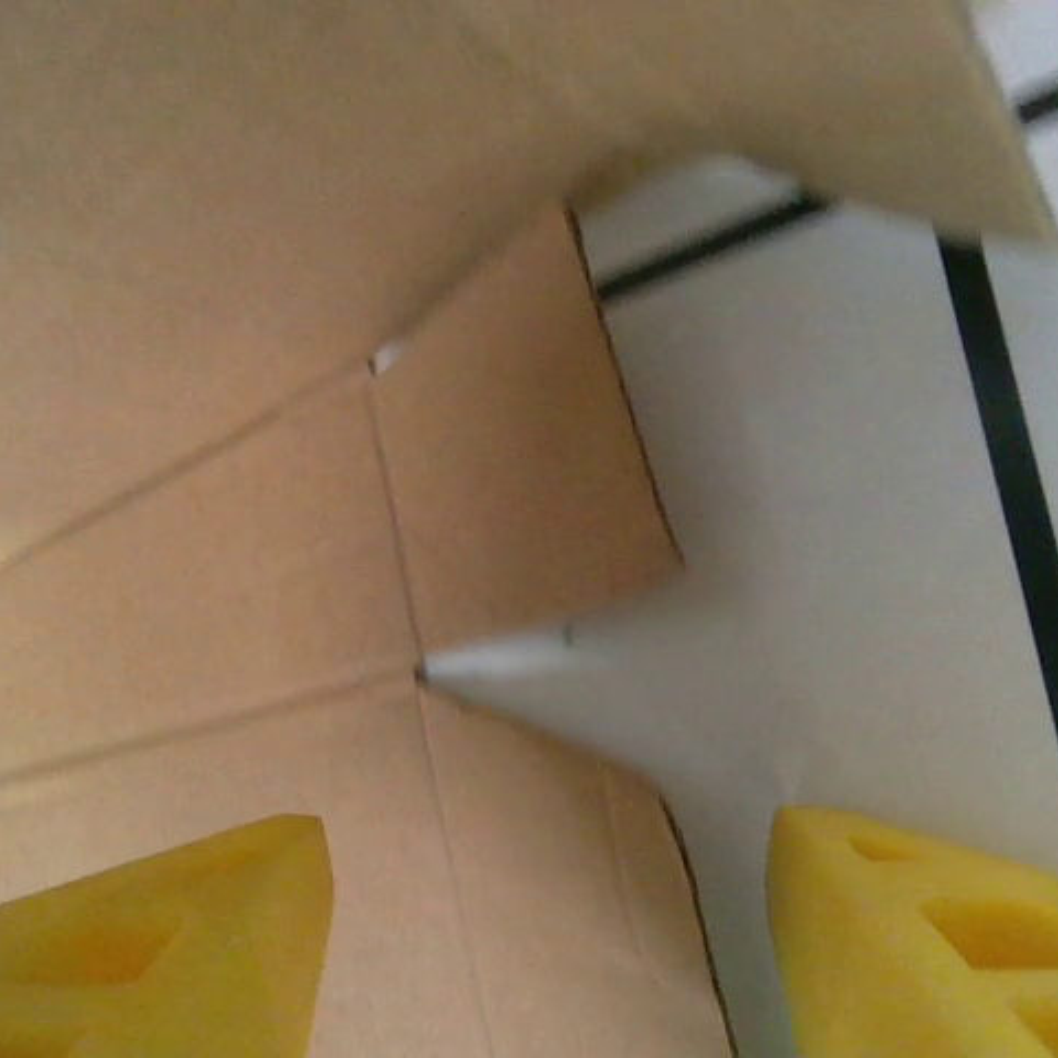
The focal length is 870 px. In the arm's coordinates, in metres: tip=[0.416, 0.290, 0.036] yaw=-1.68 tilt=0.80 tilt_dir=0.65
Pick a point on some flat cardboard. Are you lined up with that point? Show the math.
Flat cardboard: at (221, 552)
Where the gripper would land if lowered vertically: (636, 822)
Error right in the picture ≈ -0.083 m
Error up in the picture ≈ 0.039 m
Picture right, in the arm's axes = (cos(yaw), sin(yaw)) = (cos(-1.68), sin(-1.68)) = (-0.109, -0.994)
Picture up, in the arm's axes = (-sin(yaw), cos(yaw)) = (0.994, -0.109)
Move = error right · picture right + error up · picture up = -0.083 · (-0.109, -0.994) + 0.039 · (0.994, -0.109) = (0.048, 0.078) m
Target = tip + move = (0.416, 0.290) + (0.048, 0.078) = (0.464, 0.368) m
Distance to move = √(0.048² + 0.078²) = 0.092 m
Lined up (within 0.02 m)? 0.092 ≥ 0.02, so no
